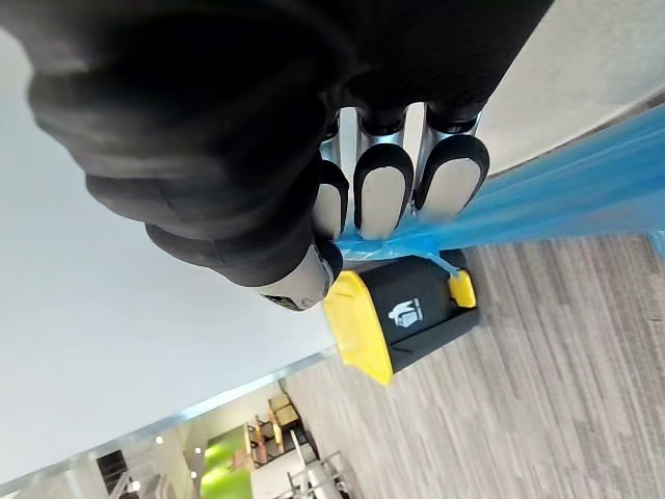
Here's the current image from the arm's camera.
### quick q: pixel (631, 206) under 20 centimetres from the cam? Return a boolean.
true

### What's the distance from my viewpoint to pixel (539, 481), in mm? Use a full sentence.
In camera coordinates, pixel (539, 481) has a depth of 958 millimetres.

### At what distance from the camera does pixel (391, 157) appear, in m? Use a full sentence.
The distance between the lens and pixel (391, 157) is 0.09 metres.

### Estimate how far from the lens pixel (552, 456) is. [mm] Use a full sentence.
The camera sees pixel (552, 456) at a depth of 888 millimetres.

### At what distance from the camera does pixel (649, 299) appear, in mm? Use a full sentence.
Pixel (649, 299) has a depth from the camera of 582 millimetres.

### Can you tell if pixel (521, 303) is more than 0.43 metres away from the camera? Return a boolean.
true

